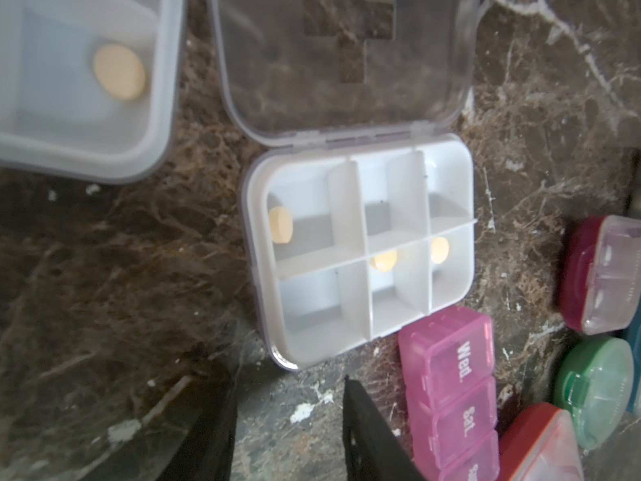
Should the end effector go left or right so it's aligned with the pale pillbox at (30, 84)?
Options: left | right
left
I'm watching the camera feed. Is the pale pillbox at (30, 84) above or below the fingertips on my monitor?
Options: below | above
above
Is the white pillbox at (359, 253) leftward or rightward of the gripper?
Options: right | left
right
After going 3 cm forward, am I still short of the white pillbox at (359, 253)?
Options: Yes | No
No
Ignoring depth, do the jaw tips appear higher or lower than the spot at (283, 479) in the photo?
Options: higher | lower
higher
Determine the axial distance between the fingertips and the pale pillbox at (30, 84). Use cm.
1.0 cm
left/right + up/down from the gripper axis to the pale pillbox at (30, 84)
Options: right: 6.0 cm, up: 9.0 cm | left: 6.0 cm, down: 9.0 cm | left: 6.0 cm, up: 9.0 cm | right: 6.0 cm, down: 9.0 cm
left: 6.0 cm, up: 9.0 cm
